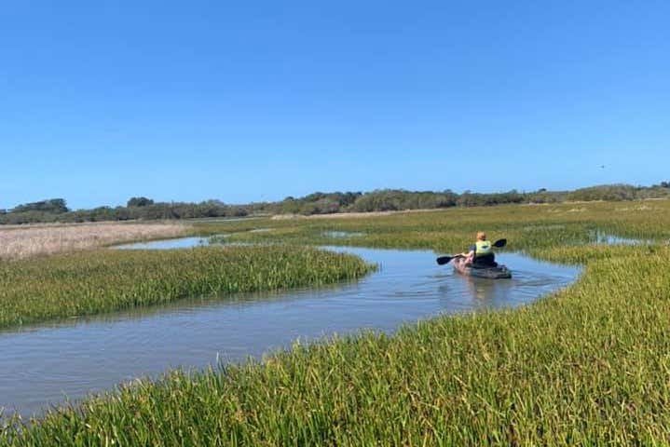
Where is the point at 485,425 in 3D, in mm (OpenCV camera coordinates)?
(1274, 1702, 4422)

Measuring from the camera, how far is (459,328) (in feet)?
26.7

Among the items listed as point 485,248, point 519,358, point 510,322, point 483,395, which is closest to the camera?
point 483,395

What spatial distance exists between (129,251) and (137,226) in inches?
1333

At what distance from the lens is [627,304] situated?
8.71 m

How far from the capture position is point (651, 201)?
62.8 meters

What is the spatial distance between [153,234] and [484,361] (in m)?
45.8

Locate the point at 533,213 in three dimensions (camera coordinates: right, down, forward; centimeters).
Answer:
(2015, -99, 5319)

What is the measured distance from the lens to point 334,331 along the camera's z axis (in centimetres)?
1102

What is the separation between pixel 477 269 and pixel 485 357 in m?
11.4

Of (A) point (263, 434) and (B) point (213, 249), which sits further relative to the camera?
(B) point (213, 249)

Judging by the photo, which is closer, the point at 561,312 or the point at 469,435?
the point at 469,435

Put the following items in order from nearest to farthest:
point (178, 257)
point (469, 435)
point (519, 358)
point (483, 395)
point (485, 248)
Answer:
point (469, 435)
point (483, 395)
point (519, 358)
point (485, 248)
point (178, 257)

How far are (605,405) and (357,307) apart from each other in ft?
29.1

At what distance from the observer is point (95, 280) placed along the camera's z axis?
16562 mm

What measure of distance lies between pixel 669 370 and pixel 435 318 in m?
4.86

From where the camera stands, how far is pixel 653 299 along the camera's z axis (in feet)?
29.2

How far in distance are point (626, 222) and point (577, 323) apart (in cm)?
2914

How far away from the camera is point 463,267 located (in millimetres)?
17734

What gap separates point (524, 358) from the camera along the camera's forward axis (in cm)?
612

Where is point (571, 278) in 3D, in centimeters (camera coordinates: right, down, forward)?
(717, 168, 1588)

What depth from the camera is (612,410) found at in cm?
463

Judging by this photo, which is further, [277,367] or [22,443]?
[277,367]
